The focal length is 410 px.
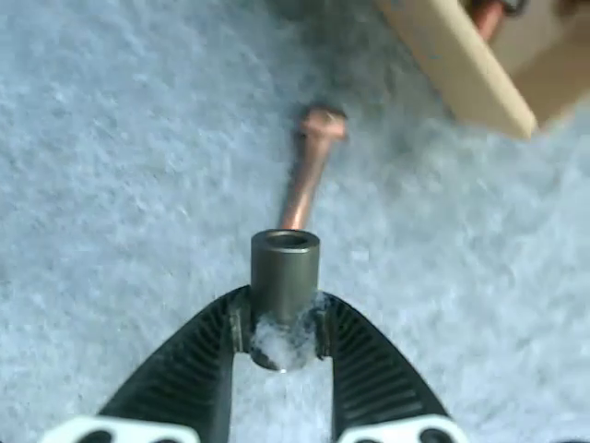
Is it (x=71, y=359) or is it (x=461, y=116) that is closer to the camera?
(x=461, y=116)

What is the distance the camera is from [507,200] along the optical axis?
0.173 metres

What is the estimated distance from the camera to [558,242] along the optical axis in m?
0.179

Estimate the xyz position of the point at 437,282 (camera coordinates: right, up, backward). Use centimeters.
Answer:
(5.8, -2.7, -18.5)

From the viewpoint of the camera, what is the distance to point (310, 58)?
0.156 metres

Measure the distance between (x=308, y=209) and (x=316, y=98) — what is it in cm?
4.4

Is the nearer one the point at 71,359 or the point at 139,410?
the point at 139,410

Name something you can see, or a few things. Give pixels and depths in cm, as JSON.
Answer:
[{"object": "copper bolt", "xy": [309, 166], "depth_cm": 16.1}, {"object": "dark grey sleeve", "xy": [287, 268], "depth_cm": 10.5}, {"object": "cardboard box", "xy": [461, 65], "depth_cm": 11.5}]

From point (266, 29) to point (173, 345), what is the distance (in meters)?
0.115

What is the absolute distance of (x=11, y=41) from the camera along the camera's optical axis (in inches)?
6.03

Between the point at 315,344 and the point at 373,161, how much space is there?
84mm

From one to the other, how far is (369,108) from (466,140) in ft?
0.134

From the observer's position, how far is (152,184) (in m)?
0.170

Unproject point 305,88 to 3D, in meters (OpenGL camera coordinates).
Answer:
(0.000, 0.051, -0.159)

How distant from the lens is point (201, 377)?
8.9 cm

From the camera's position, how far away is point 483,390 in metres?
0.204

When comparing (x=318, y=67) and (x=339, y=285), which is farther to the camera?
(x=339, y=285)

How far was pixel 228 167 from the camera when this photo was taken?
169mm
